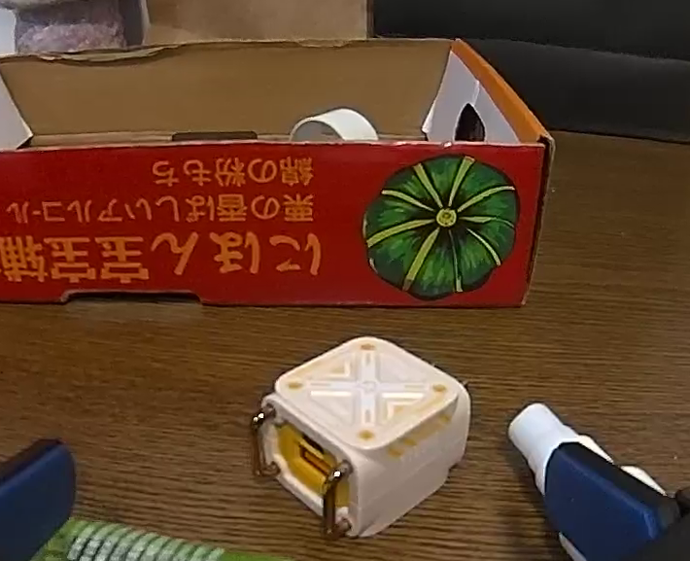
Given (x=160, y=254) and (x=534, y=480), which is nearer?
(x=534, y=480)

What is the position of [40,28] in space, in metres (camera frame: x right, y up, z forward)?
(-0.261, 0.218, 0.557)

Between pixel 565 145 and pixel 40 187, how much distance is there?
0.365 m

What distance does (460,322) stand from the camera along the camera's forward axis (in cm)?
28.4

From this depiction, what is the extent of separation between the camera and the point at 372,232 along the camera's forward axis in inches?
10.76

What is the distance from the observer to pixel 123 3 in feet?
2.041

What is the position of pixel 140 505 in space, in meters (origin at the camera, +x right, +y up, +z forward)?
(-0.058, -0.064, 0.194)

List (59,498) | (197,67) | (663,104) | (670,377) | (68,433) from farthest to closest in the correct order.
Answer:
(663,104) → (197,67) → (670,377) → (68,433) → (59,498)

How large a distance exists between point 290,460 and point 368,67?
1.080ft

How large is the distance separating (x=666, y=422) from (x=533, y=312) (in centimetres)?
8.0

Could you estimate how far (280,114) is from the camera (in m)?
0.480

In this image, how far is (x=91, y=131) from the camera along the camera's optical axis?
48.3cm

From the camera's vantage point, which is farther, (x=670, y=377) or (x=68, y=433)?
(x=670, y=377)

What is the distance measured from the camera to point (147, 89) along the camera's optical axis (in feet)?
1.544

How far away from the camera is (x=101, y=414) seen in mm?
229

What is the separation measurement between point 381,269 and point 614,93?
325 mm

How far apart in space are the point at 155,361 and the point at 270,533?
94 millimetres

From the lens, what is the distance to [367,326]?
0.281 m

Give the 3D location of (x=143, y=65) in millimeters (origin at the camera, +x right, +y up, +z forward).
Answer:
(-136, 146, 462)

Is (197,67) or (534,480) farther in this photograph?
(197,67)

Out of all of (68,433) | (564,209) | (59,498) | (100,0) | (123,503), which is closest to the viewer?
(59,498)

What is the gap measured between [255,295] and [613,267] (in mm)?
169

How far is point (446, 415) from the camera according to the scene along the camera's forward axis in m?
0.188
